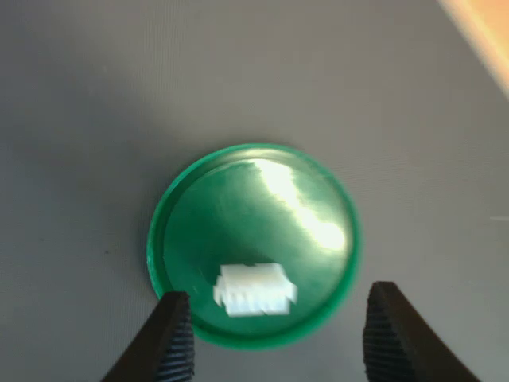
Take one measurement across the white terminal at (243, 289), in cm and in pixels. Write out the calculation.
Actual span ≈ 3.6 cm
Endpoints: (213, 291), (296, 288)
Apparent span = sqrt((296 - 213)^2 + (291 - 288)^2) = 83 px
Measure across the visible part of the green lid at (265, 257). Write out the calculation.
Actual span ≈ 8.9 cm
Endpoints: (182, 172), (325, 318)
Apparent span = sqrt((325 - 182)^2 + (318 - 172)^2) = 204 px
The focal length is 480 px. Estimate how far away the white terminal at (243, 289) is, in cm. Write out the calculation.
Depth = focal length * actual span / apparent span = 480 * 3.6 / 83 = 20.8 cm
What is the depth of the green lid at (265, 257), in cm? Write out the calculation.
Depth = focal length * actual span / apparent span = 480 * 8.9 / 204 = 20.9 cm
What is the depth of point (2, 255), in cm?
19.7
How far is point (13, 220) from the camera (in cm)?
19.4
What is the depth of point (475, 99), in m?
0.202
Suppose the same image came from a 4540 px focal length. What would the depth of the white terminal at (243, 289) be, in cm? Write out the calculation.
Depth = focal length * actual span / apparent span = 4540 * 3.6 / 83 = 196.9 cm
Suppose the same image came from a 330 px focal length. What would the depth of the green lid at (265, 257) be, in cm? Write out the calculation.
Depth = focal length * actual span / apparent span = 330 * 8.9 / 204 = 14.4 cm
